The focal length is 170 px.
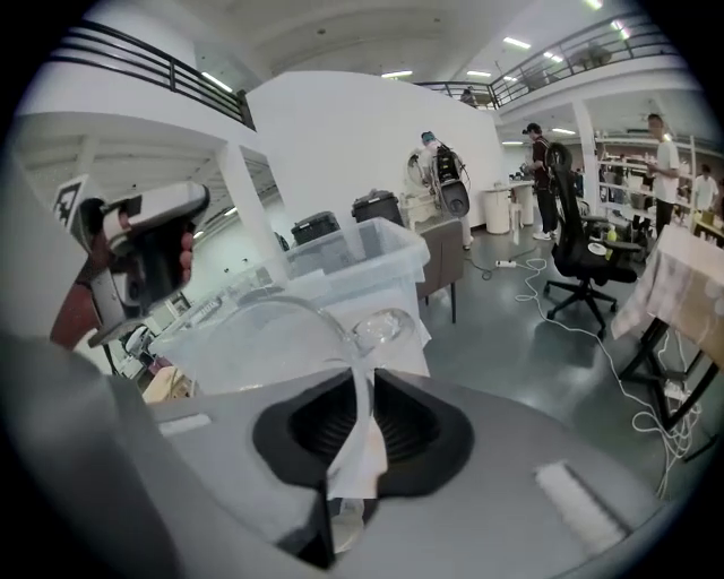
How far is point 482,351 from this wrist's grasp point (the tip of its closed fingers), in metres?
1.240

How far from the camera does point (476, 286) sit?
1.554 meters

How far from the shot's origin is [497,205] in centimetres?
223.3

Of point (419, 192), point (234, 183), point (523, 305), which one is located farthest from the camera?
point (419, 192)

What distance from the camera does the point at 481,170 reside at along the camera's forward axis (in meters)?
2.382

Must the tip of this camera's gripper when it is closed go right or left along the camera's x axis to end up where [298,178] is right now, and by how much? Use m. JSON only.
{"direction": "left", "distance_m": 1.066}

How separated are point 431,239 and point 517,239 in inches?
98.81

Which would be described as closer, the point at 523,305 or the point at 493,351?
the point at 493,351

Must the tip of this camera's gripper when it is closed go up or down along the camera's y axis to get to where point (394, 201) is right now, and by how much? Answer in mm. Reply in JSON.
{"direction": "up", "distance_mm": 1060}

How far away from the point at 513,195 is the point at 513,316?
8.479 feet

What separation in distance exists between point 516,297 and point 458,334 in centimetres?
67.8

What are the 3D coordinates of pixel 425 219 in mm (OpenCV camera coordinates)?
(865, -945, 2333)

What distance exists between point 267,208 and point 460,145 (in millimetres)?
5252

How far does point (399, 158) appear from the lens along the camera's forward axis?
228.6cm

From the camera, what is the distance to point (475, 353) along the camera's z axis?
3.247 feet

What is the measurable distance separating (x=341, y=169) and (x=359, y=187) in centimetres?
39.7

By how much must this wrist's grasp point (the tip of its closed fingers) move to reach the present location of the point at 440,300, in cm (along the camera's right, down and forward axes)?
(73.0, 10.0, 148.2)

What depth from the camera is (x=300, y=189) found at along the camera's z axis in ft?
7.873

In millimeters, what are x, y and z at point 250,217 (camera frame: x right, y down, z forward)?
(-1376, -795, 1725)

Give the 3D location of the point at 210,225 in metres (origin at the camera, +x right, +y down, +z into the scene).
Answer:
(-4.661, -1.770, 3.921)

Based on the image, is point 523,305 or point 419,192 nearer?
point 523,305

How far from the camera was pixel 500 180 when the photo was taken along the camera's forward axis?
8.042 ft

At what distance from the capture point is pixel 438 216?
7.772 feet

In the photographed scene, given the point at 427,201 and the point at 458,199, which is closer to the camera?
the point at 458,199

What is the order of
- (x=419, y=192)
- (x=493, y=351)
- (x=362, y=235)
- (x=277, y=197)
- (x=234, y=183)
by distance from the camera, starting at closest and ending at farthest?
(x=362, y=235), (x=493, y=351), (x=234, y=183), (x=419, y=192), (x=277, y=197)

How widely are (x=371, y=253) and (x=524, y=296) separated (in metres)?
1.527

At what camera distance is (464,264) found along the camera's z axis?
200.4 cm
